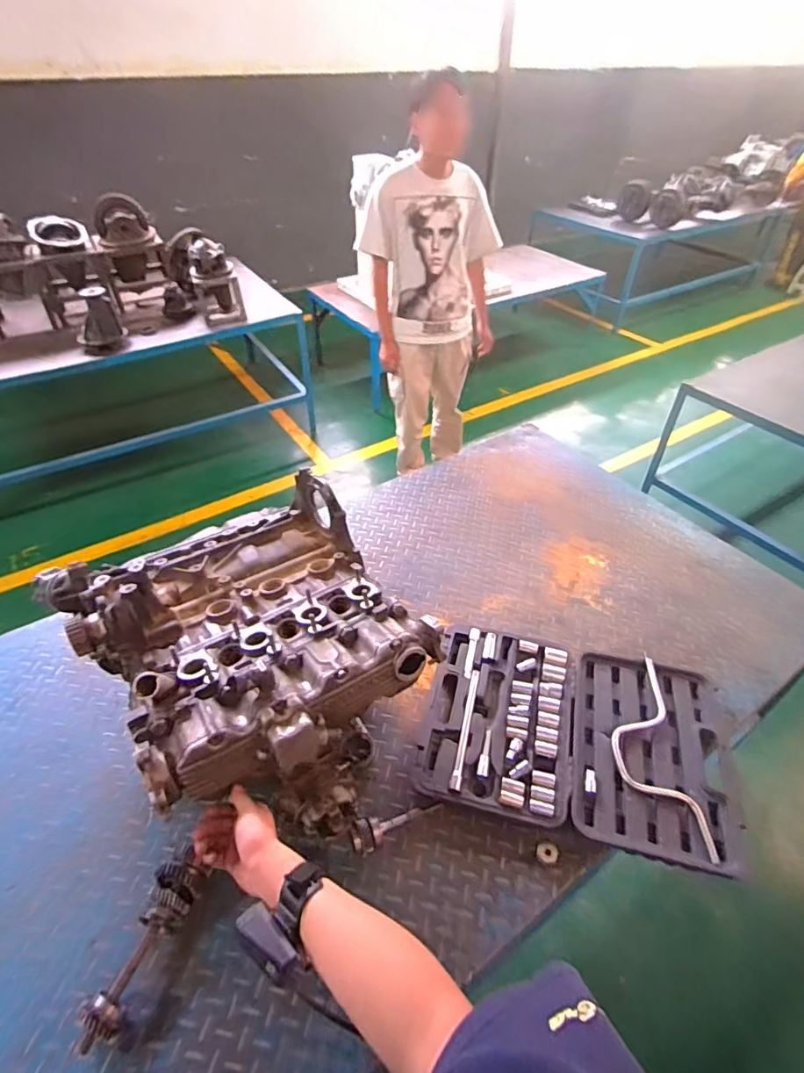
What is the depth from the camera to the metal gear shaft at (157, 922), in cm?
74.4
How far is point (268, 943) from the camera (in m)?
0.51
